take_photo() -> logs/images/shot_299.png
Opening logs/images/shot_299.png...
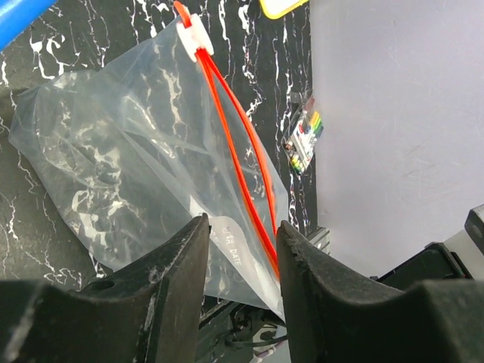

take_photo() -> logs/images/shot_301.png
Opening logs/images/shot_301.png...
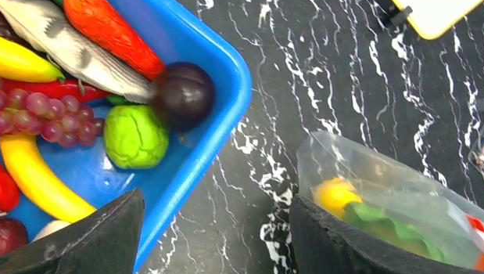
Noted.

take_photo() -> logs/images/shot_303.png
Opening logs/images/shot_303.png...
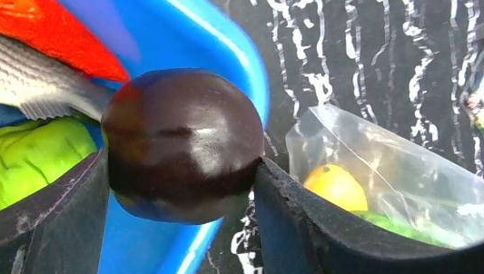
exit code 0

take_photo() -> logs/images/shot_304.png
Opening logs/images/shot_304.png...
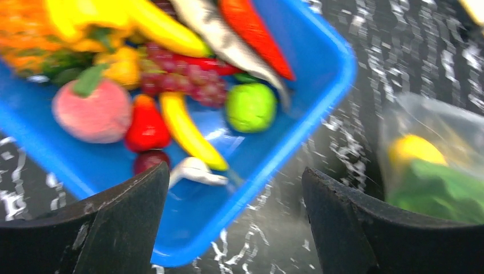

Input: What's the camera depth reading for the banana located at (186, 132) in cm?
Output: 32.7 cm.
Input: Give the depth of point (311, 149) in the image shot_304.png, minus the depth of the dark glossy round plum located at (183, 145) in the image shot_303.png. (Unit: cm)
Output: 26.8 cm.
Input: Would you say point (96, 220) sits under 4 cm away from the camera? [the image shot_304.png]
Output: No.
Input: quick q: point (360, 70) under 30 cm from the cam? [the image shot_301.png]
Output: No.
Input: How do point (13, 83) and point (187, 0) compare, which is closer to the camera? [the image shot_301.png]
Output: Point (13, 83).
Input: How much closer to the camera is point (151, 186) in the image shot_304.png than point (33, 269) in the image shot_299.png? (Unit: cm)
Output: 15.3 cm.
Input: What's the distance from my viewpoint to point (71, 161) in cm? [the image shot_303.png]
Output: 19.7 cm.
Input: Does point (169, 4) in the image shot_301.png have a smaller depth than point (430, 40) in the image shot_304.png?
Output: Yes.
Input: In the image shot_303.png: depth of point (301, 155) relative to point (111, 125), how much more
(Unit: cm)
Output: 26.3 cm.
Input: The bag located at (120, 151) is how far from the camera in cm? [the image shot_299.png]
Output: 33.6 cm.
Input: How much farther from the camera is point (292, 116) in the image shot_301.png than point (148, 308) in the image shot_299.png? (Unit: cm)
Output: 39.7 cm.
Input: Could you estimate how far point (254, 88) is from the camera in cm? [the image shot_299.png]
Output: 52.4 cm.
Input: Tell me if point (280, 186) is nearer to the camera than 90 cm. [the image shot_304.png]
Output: Yes.
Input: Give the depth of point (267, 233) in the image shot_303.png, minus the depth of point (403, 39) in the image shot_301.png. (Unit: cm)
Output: -42.6 cm.
